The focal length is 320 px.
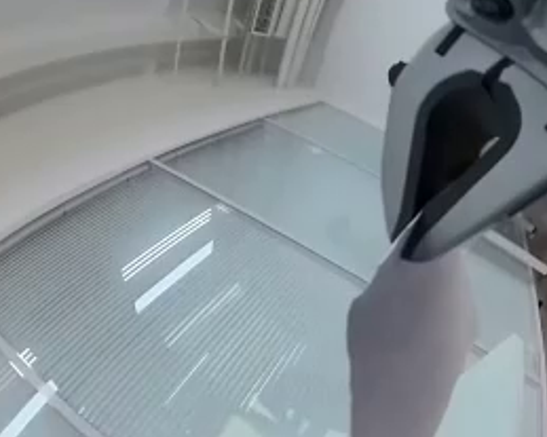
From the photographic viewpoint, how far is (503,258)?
1645mm

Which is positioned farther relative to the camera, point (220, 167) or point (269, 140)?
point (269, 140)

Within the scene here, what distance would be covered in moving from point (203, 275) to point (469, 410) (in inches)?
36.08

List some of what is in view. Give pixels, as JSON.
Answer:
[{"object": "paper", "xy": [415, 368]}]

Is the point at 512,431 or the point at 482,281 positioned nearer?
the point at 512,431

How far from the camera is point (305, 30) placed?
2.647 m

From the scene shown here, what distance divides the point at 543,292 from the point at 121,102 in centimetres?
274.9

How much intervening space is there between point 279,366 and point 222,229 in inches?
24.14

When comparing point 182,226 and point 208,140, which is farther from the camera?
point 208,140

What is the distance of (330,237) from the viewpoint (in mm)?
1396

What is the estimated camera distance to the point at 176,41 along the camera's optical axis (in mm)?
2341

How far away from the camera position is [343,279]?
1223 millimetres

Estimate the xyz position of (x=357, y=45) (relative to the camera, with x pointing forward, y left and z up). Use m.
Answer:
(2.719, -0.665, 1.541)

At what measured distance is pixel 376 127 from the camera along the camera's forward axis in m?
2.766

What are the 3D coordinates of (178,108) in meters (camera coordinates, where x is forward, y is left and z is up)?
(2.072, 0.594, 0.692)

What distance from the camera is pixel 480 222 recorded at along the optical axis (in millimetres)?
116

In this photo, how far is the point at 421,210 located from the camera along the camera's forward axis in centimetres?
14.1

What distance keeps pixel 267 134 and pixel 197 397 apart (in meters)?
1.657
